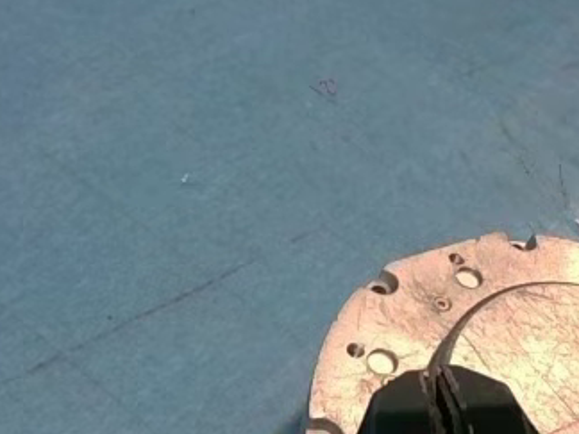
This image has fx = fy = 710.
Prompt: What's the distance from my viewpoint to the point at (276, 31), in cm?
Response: ~24.2 centimetres

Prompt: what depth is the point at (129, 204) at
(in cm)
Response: ~18.0 centimetres

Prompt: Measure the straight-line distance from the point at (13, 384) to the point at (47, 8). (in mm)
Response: ~131 millimetres

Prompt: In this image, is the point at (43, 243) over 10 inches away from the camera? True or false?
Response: False

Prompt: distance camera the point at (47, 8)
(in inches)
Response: ~9.1 inches

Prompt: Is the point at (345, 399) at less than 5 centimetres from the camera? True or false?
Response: False

